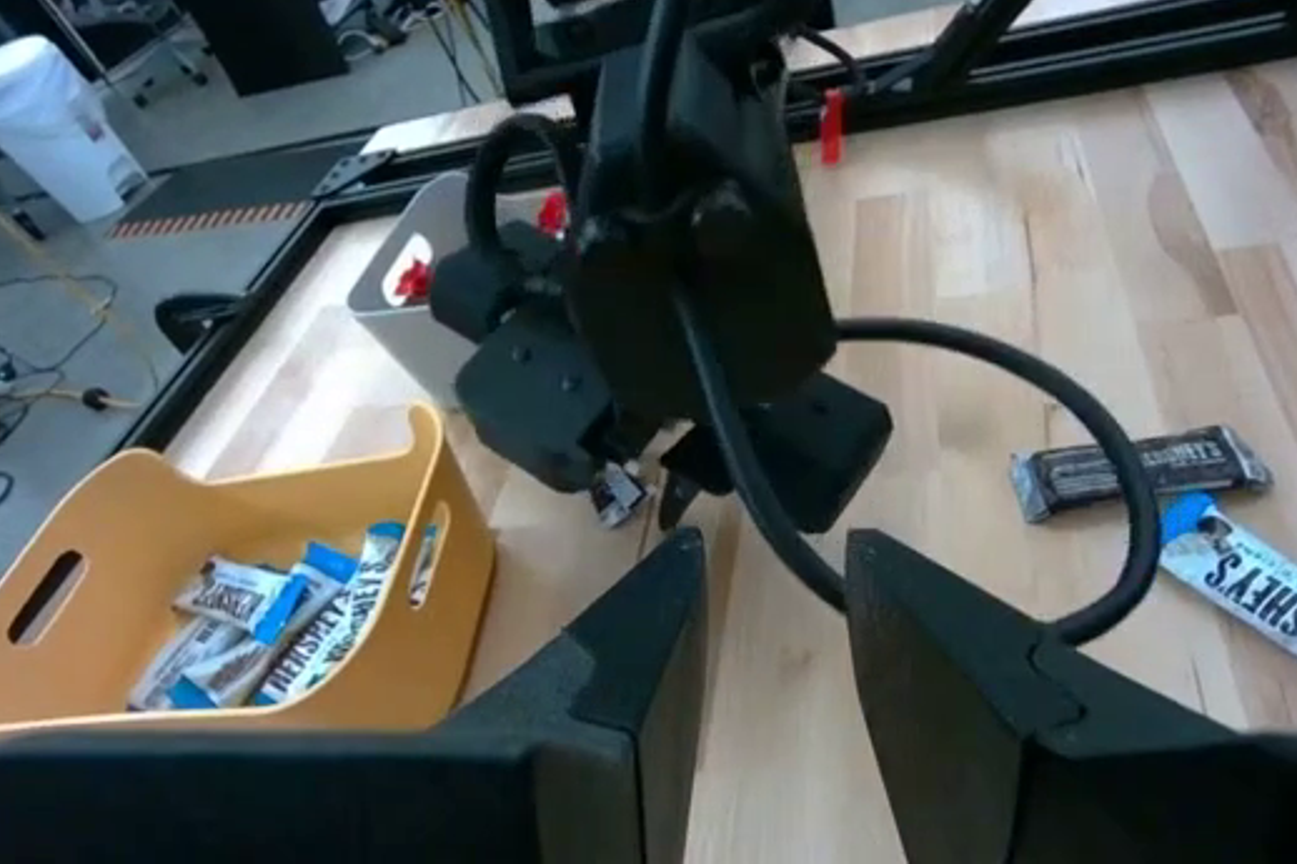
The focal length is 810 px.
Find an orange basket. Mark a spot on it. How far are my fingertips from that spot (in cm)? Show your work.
Where the fingertips would meet: at (778, 562), depth: about 11.0 cm
Orange basket: at (76, 622), depth: about 36.8 cm
Forward = object depth - fingertip depth = 36.8 - 11.0 = 25.8 cm
Right of the fingertips: about -29.8 cm
Down from the fingertips: about 7.4 cm
Distance = sqrt(forward^2 + right^2 + down^2) = sqrt(25.8^2 + (-29.8)^2 + 7.4^2) = 40.1 cm
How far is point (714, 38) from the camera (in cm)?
19.1
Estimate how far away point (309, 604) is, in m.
0.38
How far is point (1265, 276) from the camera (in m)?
0.38
